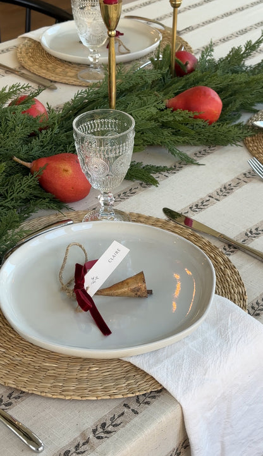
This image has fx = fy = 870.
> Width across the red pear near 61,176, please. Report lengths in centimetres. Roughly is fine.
It's about 7 cm across.
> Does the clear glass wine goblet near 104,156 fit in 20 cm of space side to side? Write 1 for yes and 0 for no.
1
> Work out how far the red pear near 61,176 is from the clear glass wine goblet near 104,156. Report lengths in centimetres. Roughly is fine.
roughly 12 cm
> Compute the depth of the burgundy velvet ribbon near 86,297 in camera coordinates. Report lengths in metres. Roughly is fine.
Somewhere near 1.10 m.
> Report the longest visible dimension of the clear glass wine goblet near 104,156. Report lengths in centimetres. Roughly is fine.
16 cm.
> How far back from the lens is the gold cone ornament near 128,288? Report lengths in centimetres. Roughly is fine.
The depth is 110 cm.
